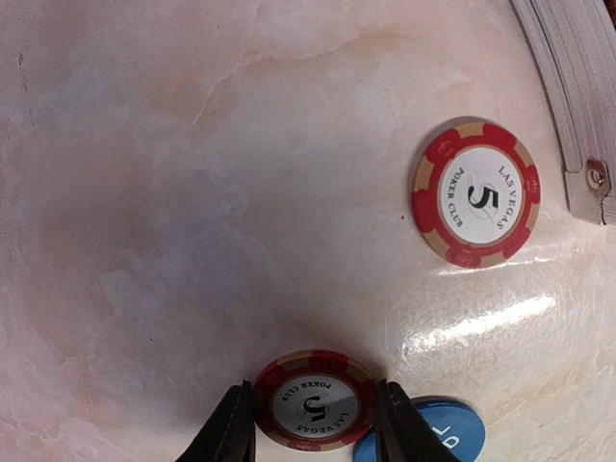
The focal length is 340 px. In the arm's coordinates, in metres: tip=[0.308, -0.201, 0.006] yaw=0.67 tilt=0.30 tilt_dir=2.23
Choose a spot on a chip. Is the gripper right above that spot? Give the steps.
Chip: pixel (475, 196)
Going straight down, the gripper lands at: (313, 399)
Offset right in the picture ≈ 0.044 m
Offset up in the picture ≈ 0.059 m
Picture right, in the arm's axes = (cos(yaw), sin(yaw)) = (cos(0.67), sin(0.67)) = (0.784, 0.621)
Picture up, in the arm's axes = (-sin(yaw), cos(yaw)) = (-0.621, 0.784)
Move = offset right · picture right + offset up · picture up = 0.044 · (0.784, 0.621) + 0.059 · (-0.621, 0.784) = (-0.002, 0.074) m
Target = tip + move = (0.308, -0.201) + (-0.002, 0.074) = (0.306, -0.127) m
Length of the move = √((-0.002)² + 0.074²) = 0.074 m
Lined up (within 0.02 m)? 0.074 ≥ 0.02, so no
